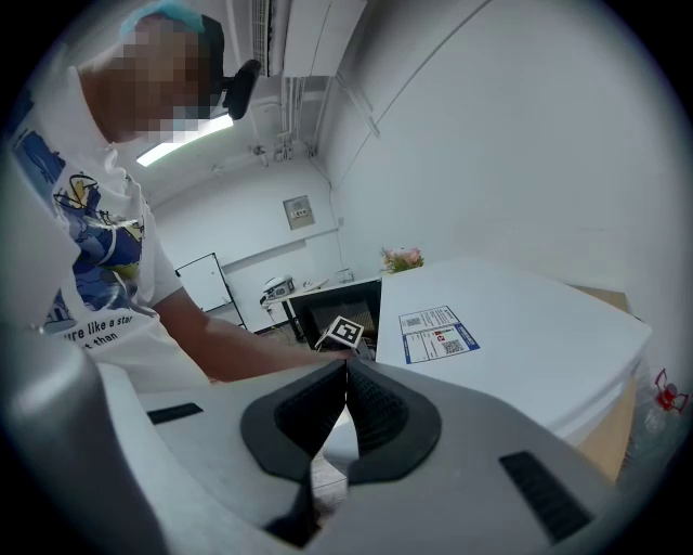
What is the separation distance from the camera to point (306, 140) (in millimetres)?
2395

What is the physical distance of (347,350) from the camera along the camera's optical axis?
0.309 meters

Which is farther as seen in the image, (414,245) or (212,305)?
(212,305)

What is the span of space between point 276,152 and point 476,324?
11.460 ft

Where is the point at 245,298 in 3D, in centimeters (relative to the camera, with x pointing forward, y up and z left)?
(271.9, -40.4, 187.4)

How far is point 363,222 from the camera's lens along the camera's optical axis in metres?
2.147

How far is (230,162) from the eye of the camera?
6.812 feet

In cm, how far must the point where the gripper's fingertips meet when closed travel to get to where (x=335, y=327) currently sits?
23.1

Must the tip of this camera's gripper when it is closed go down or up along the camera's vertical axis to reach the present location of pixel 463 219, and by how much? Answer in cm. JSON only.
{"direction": "up", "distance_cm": 40.6}

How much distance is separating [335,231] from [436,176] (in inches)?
92.41

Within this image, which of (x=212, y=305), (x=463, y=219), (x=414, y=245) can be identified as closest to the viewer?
(x=463, y=219)

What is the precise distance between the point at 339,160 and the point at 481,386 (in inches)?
109.88

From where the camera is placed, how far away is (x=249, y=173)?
2493 millimetres

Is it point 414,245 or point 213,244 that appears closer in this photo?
point 414,245

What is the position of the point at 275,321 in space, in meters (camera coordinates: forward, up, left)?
(2.902, -0.848, 1.355)

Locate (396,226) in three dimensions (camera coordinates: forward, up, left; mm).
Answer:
(1521, 495, -486)

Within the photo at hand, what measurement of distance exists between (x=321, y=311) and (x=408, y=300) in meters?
0.373

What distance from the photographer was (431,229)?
3.729ft

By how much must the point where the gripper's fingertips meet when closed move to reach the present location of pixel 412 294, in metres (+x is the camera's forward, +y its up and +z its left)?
(0.176, 0.021, -0.124)

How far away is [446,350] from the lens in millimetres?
128

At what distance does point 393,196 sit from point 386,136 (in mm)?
561

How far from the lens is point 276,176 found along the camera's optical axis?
2654 mm

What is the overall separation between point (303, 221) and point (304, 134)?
1.557 m

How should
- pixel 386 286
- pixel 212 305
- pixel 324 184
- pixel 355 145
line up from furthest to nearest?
pixel 324 184
pixel 212 305
pixel 355 145
pixel 386 286

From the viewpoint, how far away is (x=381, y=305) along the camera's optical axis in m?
0.278

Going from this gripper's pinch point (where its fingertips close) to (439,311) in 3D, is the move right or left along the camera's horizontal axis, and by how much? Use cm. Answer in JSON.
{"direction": "right", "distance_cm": 12.7}
